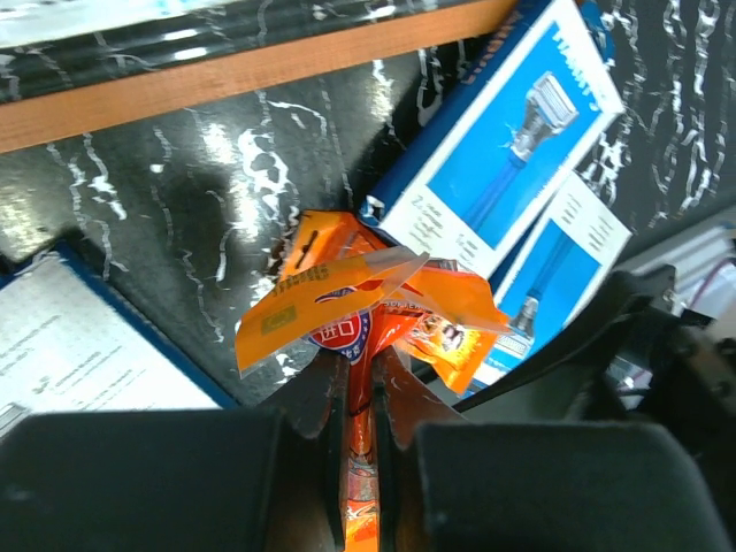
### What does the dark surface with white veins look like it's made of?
Black marble or a marble-look material

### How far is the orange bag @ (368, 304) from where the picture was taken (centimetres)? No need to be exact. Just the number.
11

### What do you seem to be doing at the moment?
I seem to be gripping a shiny orange wrapper to pick it up or move it.

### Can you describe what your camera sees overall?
My dark gripper fingers are holding a shiny orange wrapper above a black surface with white veins. Beside it are blue and white boxes with pictures of razors, and another white item with a blue edge lies at the left. A brown strip runs across the upper part of the view.

